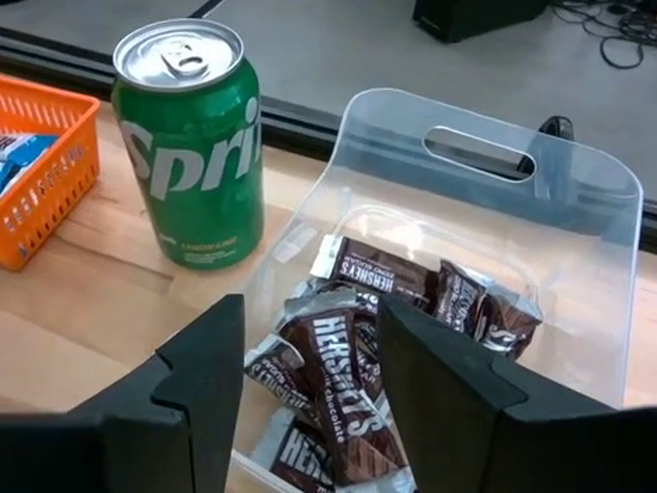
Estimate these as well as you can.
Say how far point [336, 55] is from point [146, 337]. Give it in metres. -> 1.896
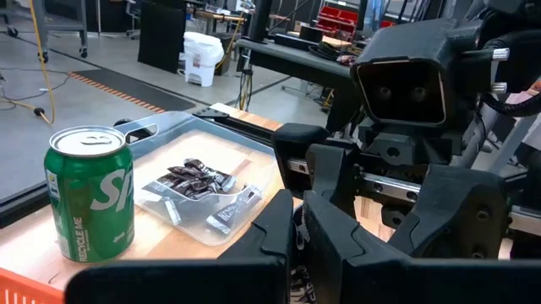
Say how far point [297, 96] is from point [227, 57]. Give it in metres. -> 1.165
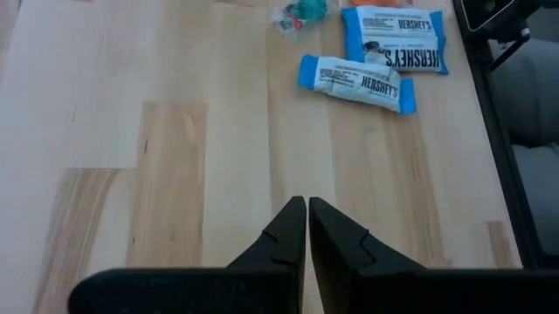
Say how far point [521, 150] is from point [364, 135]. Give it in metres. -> 0.143
